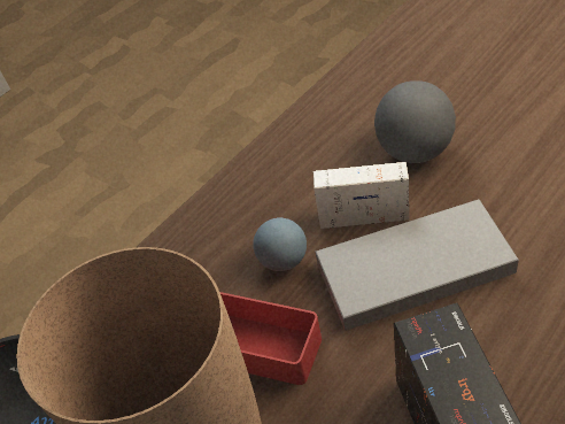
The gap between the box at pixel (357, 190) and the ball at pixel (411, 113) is 2.9 cm.
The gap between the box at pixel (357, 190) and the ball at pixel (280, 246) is 2.3 cm.
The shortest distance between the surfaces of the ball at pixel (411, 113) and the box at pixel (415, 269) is 5.6 cm.
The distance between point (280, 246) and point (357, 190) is 7.8 cm.
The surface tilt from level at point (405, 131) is 62°.
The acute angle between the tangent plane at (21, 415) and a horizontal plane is 0°.
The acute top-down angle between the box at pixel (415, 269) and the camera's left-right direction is 16°.
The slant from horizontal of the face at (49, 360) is 89°.
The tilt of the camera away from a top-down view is 43°.
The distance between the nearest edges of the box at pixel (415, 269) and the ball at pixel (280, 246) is 0.7 cm.
